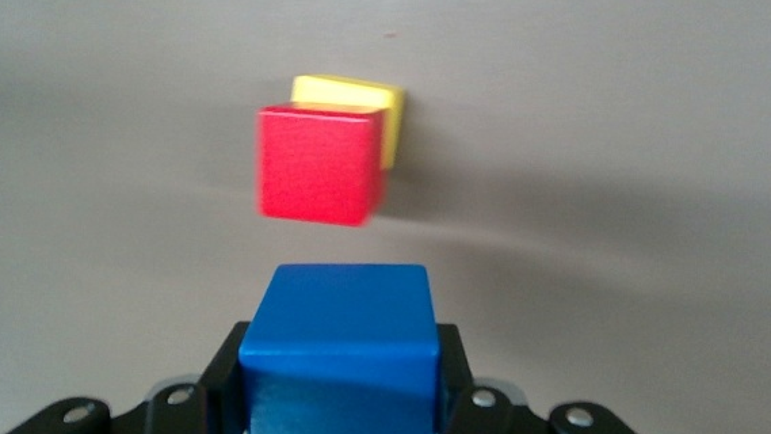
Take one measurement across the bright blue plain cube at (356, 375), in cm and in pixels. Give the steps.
Physical span ≈ 4.7 cm
Edge pixels: (244, 375), (436, 375)
Apparent span = 436 - 244 = 192 px
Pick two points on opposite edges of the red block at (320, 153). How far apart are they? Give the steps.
Physical span ≈ 4.9 cm
Edge pixels: (320, 105), (320, 221)
Apparent span = 221 - 105 = 116 px
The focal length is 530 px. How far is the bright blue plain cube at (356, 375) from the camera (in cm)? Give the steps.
Depth = focal length · physical span / apparent span = 530 · 4.7 / 192 = 13.0 cm
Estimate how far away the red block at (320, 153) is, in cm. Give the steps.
Depth = focal length · physical span / apparent span = 530 · 4.9 / 116 = 22.4 cm
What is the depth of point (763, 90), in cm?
27.6
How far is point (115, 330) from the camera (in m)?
0.370
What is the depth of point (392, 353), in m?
0.126
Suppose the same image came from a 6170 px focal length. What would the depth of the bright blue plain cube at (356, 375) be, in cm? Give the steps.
Depth = focal length · physical span / apparent span = 6170 · 4.7 / 192 = 151.0 cm
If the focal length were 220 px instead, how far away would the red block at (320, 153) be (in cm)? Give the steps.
Depth = focal length · physical span / apparent span = 220 · 4.9 / 116 = 9.3 cm
